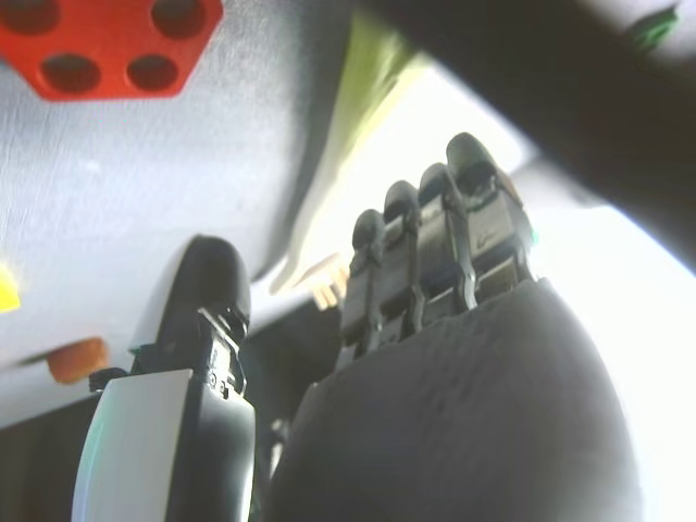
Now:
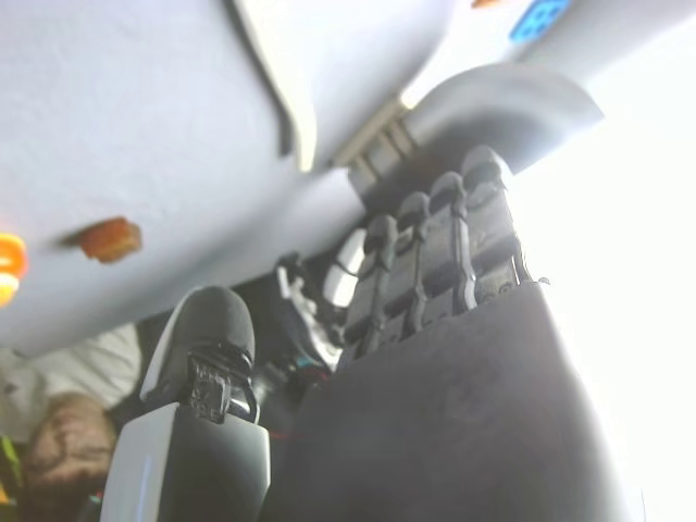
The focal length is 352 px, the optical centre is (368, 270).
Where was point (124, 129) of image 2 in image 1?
[159, 281]
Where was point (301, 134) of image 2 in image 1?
[291, 276]
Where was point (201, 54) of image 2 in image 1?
[252, 238]
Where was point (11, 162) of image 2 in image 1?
[47, 309]
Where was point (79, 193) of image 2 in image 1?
[80, 323]
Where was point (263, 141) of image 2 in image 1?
[253, 276]
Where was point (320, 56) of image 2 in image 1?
[325, 232]
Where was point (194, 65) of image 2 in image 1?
[242, 243]
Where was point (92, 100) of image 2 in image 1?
[154, 267]
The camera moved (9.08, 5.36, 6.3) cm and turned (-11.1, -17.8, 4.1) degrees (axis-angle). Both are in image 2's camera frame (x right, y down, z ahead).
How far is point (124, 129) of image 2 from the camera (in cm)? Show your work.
Match in image 1: (159, 281)
Lens distortion: small
Without the rotation = (159, 281) rotated by (11.1, 17.8, -4.1) degrees = (285, 224)
Parallax in x = 285 - 124 = 161 px
Pixels from centre = 285 - 368 = -83 px
Depth = (focal length * move right - pixels from centre * move ahead) / parallax = (352 * 9.08 - (-83) * 6.3) / 161 = (3196.16 - (-522.9)) / 161 = 3719.06 / 161 = 23.1 cm
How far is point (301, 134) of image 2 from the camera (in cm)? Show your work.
Match in image 1: (291, 276)
Lens distortion: small
Without the rotation = (291, 276) rotated by (11.1, 17.8, -4.1) degrees = (400, 209)
Parallax in x = 400 - 301 = 99 px
Pixels from centre = 400 - 368 = 32 px
Depth = (focal length * move right - pixels from centre * move ahead) / parallax = (352 * 9.08 - 32 * 6.3) / 99 = (3196.16 - 201.6) / 99 = 2994.56 / 99 = 30.2 cm
